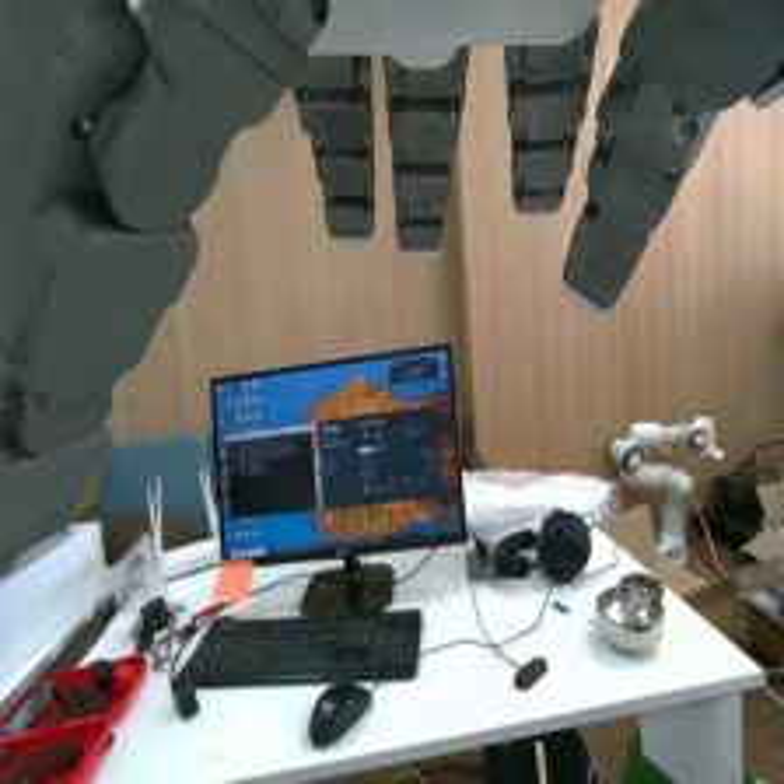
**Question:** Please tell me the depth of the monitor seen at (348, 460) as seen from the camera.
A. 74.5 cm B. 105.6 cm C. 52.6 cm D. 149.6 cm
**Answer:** B.

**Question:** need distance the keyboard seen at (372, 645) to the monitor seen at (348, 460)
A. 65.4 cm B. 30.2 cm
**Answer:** B.

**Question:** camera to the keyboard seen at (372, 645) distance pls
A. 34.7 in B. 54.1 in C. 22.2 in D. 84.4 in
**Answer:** A.

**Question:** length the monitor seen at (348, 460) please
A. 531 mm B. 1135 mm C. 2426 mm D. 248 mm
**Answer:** A.

